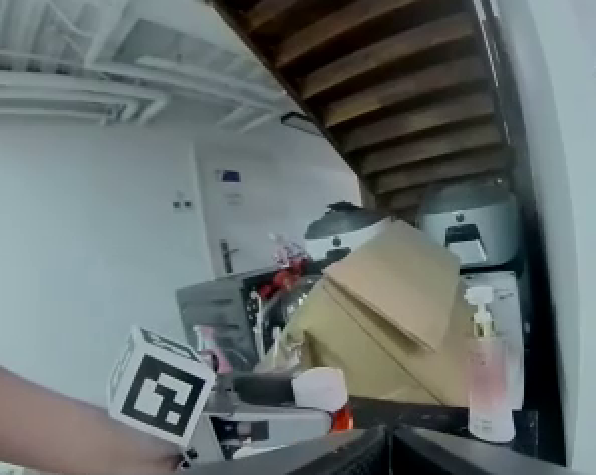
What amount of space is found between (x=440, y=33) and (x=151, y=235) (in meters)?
2.584

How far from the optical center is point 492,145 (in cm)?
192.0

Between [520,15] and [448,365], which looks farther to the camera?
[520,15]

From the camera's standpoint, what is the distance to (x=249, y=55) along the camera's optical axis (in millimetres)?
2275

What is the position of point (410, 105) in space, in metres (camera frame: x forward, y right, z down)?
(1.968, 0.742, -0.960)

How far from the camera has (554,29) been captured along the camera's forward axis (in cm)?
44.9

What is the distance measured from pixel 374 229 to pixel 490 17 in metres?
1.638

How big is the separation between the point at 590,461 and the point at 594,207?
68.0 centimetres

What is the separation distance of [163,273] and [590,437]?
9.541 feet

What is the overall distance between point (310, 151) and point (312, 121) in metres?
1.968

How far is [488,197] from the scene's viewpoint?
51.30 inches

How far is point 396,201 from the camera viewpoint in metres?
2.781

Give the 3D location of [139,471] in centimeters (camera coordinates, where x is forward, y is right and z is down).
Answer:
(21.4, -14.9, 18.8)

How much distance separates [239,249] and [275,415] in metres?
3.023

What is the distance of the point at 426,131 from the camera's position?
206.1cm

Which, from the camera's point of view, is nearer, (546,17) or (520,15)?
(546,17)

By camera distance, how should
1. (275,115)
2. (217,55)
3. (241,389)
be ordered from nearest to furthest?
1. (241,389)
2. (217,55)
3. (275,115)

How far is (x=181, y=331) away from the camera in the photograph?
2627mm

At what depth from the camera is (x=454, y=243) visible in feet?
4.505

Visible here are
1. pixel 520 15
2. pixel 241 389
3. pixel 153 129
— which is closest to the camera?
pixel 241 389

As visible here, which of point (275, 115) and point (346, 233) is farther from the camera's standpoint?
point (275, 115)

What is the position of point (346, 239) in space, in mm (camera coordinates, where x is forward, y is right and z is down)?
(1679, 263, 10)

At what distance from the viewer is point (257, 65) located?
2.642 m
